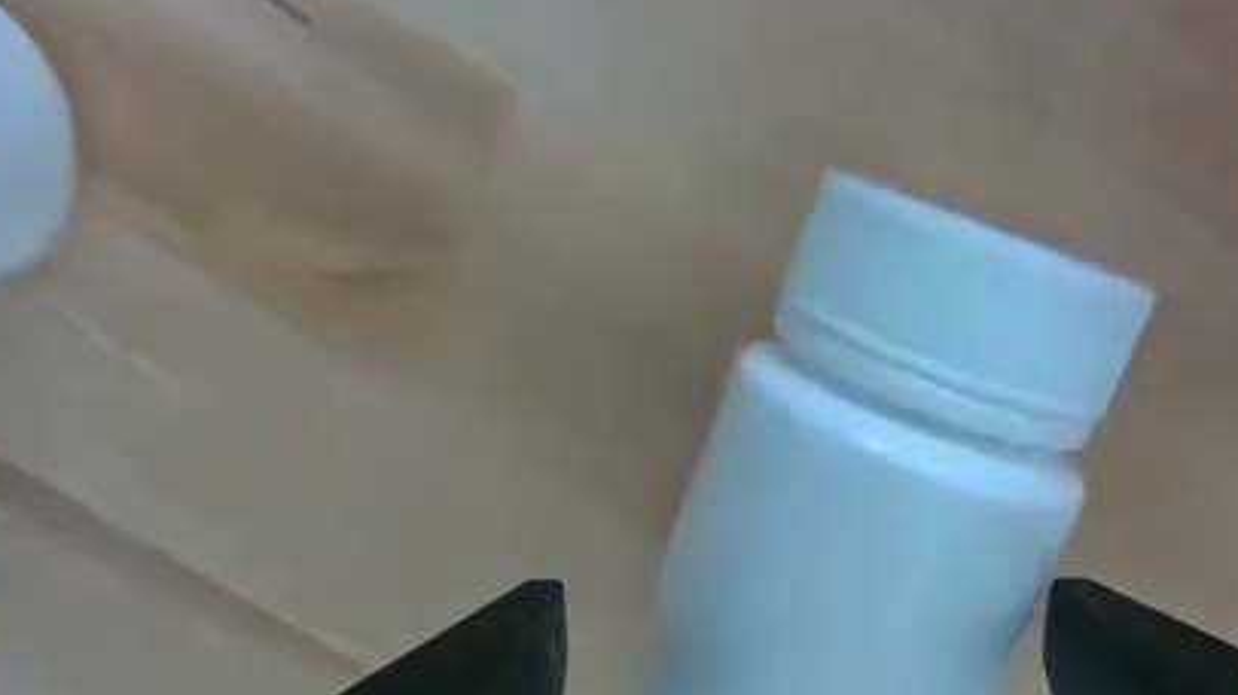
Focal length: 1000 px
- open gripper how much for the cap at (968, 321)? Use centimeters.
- Maybe 1.7 cm.
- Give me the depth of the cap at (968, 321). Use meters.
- The depth is 0.089 m.
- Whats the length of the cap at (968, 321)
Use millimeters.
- Approximately 33 mm.
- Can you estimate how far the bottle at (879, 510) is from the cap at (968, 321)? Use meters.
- My estimate is 0.019 m.
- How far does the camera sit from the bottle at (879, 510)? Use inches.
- Close to 3.7 in.
